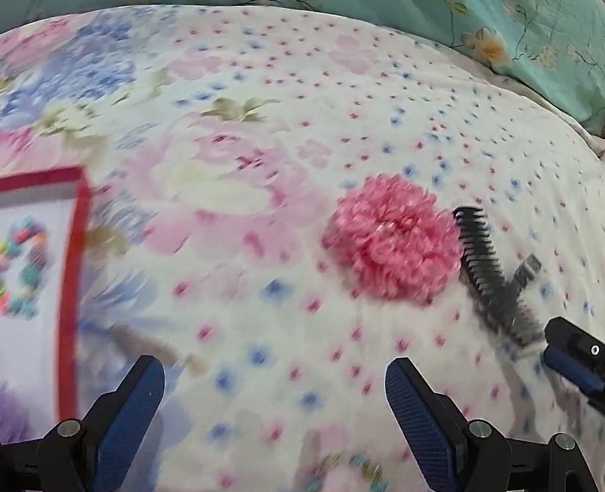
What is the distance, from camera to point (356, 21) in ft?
1.199

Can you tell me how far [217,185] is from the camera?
0.768ft

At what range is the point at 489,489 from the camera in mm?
49

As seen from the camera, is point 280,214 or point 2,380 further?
point 280,214

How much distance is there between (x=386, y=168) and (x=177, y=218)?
0.615ft

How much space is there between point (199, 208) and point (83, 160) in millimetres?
111

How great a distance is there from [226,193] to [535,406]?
0.279 metres

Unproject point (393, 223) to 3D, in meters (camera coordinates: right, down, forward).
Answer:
(0.062, -0.016, 0.219)

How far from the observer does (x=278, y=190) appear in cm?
24.9

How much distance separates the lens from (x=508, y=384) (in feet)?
0.616

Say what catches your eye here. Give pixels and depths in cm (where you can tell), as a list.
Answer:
- colourful bead bracelet (19,268)
- pink scrunchie (392,236): 21.4 cm
- black comb clip (489,272): 23.9 cm
- red-rimmed white tray (72,262): 16.3 cm

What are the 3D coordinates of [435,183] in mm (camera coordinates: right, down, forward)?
(123, -58, 286)

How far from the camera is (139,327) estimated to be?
17.2cm

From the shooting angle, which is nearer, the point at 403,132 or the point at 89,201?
the point at 89,201

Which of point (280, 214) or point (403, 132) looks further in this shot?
point (403, 132)

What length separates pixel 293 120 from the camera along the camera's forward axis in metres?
0.303

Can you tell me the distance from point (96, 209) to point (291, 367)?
6.66 inches

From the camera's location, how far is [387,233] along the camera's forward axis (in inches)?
8.46
